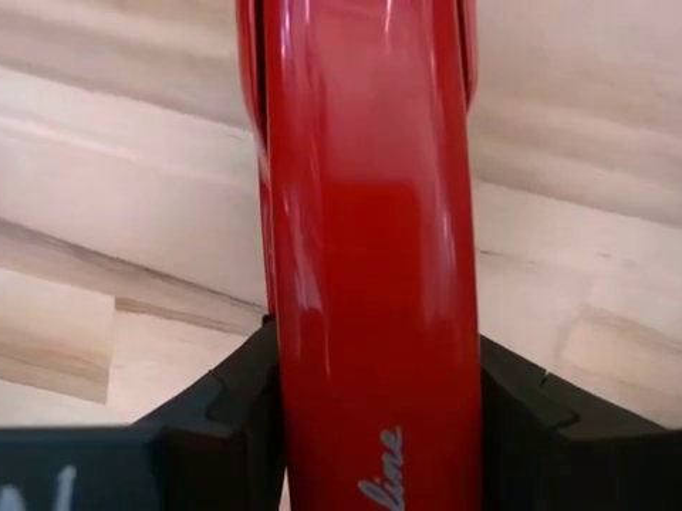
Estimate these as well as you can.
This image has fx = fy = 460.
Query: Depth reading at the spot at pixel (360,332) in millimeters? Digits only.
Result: 69
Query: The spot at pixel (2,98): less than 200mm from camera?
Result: yes
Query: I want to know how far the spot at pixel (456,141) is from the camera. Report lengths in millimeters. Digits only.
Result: 70
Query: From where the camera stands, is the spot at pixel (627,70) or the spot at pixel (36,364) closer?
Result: spot at pixel (627,70)
